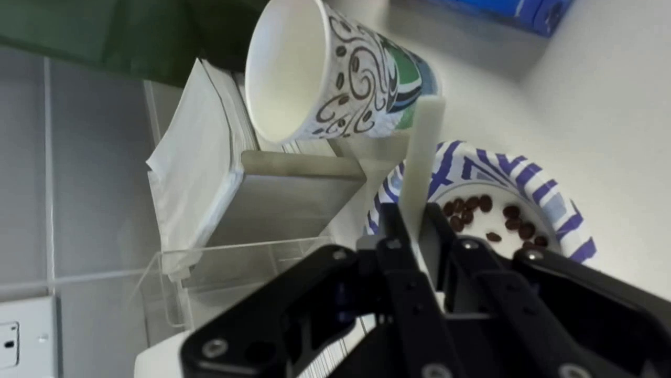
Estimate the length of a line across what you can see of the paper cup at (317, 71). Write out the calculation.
Real size ≈ 12.6 cm
Endpoints: (246, 71), (431, 71)
Apparent size = 431 - 246 = 185 px
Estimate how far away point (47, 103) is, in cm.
41.3
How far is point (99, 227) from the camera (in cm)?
37.9
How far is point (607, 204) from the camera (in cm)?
19.8
